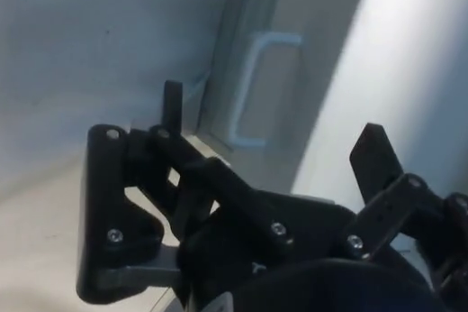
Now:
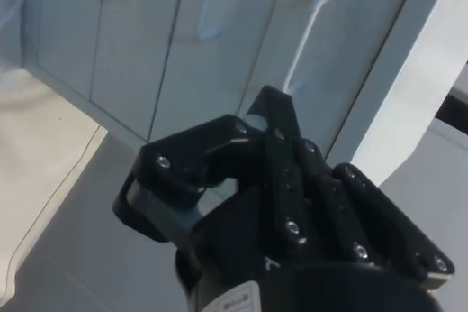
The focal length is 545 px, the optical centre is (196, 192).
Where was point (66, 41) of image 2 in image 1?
[241, 113]
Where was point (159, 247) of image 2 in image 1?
out of view
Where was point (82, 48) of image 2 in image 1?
[256, 120]
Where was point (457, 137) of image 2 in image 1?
out of view
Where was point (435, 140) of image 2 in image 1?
out of view
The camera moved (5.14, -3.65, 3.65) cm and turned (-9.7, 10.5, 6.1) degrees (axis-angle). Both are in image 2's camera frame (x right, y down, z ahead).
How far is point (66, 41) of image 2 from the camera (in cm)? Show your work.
Same point in image 1: (241, 113)
Lens distortion: small
Without the rotation = (241, 113) rotated by (9.7, -10.5, -6.1) degrees = (126, 16)
Disparity in x = 126 - 66 = 60 px
Pixels from centre = 126 - 196 = -70 px
Depth = (focal length * move right - pixels from centre * move ahead) / disparity = (545 * 5.14 - (-70) * 3.65) / 60 = (2801.3 - (-255.5)) / 60 = 3056.8 / 60 = 50.9 cm
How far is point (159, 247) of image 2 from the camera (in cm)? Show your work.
Same point in image 1: out of view, so can't triangulate
Depth ≈ 134.0 cm
